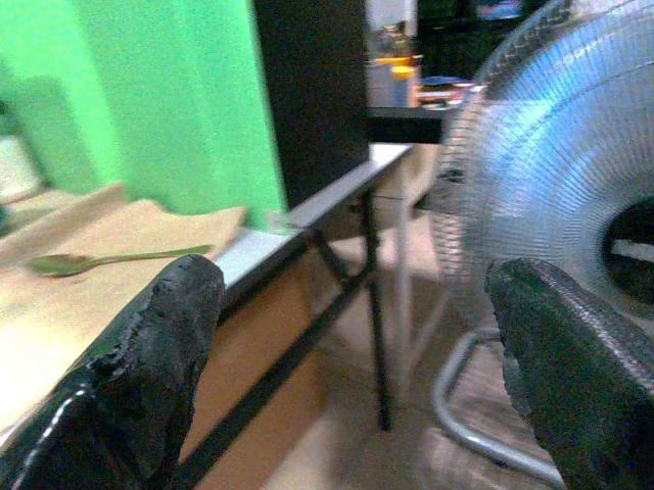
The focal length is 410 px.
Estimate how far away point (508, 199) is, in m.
0.379
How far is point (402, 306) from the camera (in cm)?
84.3
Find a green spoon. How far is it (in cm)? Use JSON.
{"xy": [101, 258], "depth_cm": 41.8}
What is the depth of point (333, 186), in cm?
54.1
